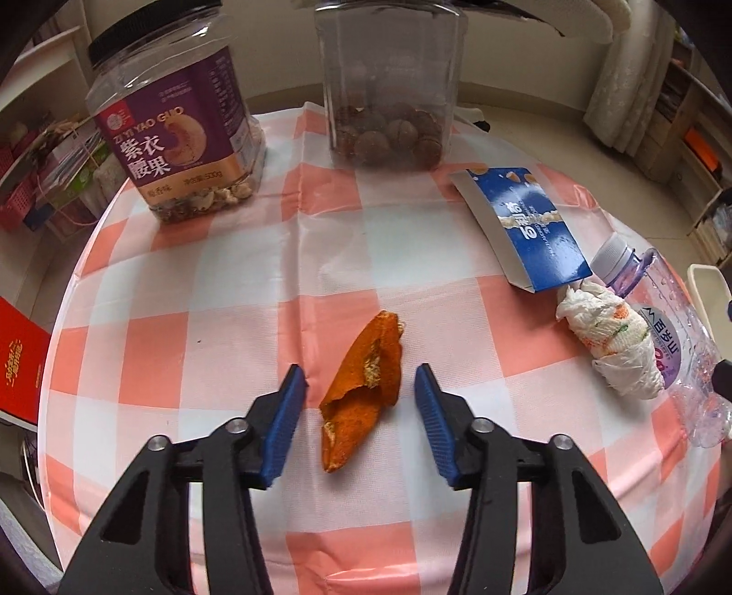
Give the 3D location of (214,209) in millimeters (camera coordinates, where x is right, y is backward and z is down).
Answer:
(-108, -182, -69)

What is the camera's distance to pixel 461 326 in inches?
5.27

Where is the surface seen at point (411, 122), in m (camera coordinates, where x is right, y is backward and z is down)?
(0.037, -0.170, -0.129)

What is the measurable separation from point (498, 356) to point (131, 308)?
0.748ft

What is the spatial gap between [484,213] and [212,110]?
0.561ft

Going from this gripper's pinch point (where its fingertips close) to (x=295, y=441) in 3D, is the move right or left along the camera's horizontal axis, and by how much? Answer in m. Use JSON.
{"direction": "left", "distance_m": 0.028}

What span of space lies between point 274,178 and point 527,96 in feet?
4.18

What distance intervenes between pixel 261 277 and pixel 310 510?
0.398 feet

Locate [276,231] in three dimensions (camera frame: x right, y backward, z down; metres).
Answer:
(-0.052, -0.166, -0.045)

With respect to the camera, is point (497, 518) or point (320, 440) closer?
point (497, 518)

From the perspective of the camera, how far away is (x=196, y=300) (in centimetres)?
14.6

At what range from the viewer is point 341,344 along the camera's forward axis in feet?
0.43

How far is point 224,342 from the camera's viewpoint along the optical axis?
133 millimetres

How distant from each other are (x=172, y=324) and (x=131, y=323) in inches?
1.62

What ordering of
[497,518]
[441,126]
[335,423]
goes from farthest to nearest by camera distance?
[441,126]
[335,423]
[497,518]

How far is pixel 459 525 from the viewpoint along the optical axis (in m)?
0.09

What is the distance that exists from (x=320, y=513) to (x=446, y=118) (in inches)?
9.96

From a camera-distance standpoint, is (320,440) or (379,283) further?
(379,283)

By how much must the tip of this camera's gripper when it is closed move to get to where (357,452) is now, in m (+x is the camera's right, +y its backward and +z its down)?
(-0.001, 0.023, 0.029)

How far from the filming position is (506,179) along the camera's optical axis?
15.4cm

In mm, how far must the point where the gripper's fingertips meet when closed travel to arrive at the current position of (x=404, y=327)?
32

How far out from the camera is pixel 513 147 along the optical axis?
22.2cm

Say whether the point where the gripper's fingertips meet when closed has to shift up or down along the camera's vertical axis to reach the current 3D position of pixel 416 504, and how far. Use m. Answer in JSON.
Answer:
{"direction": "down", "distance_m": 0.050}

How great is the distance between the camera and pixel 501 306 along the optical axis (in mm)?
138

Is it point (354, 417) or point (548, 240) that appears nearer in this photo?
point (354, 417)

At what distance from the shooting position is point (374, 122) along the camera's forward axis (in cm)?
16.8

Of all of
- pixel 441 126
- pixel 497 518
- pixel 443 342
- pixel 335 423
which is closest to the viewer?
pixel 497 518
